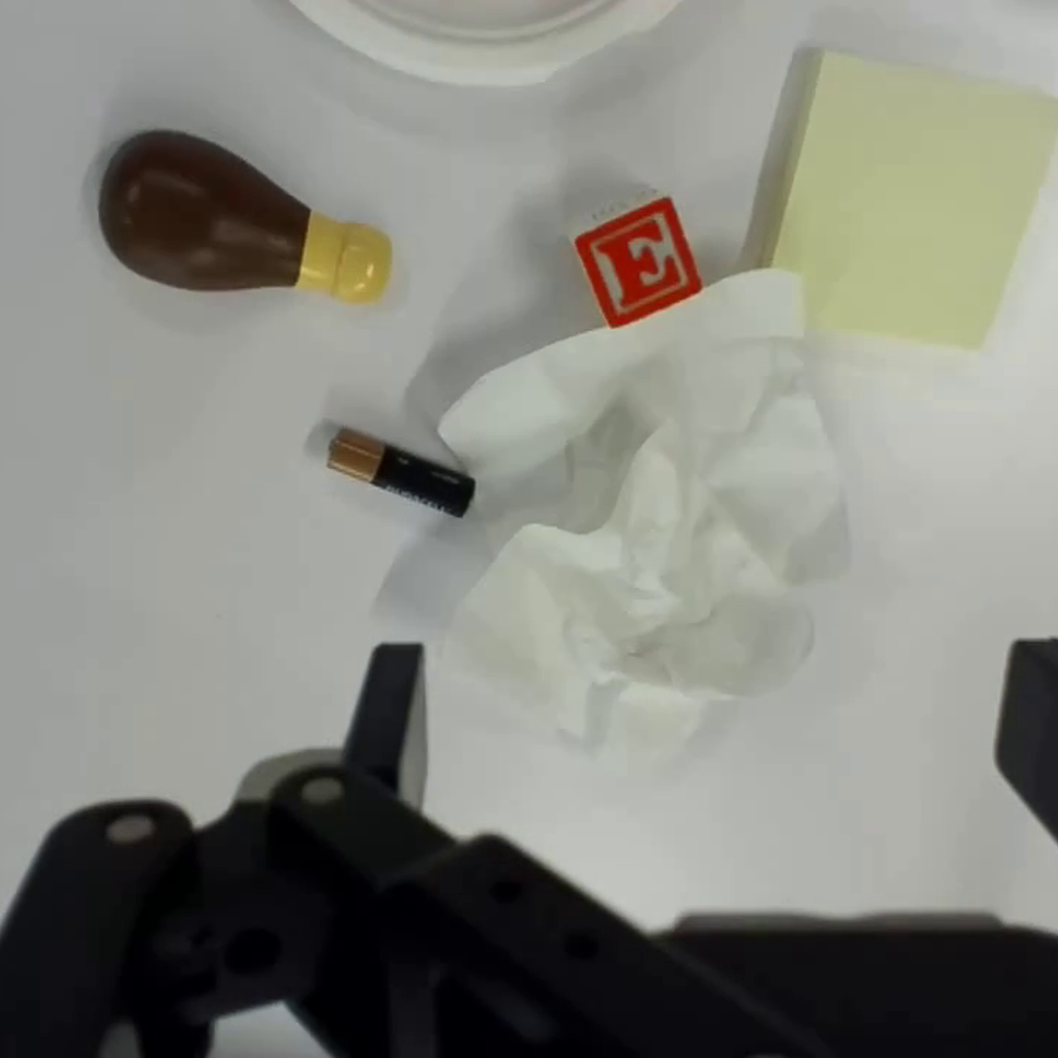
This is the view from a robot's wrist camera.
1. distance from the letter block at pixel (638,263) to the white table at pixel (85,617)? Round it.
Around 0.22 meters.
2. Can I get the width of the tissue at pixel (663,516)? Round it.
Something like 0.12 meters.
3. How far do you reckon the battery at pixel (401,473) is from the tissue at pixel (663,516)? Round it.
Looks like 0.09 meters.
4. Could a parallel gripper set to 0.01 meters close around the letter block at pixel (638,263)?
no
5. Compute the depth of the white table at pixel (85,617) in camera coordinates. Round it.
0.37 meters from the camera.
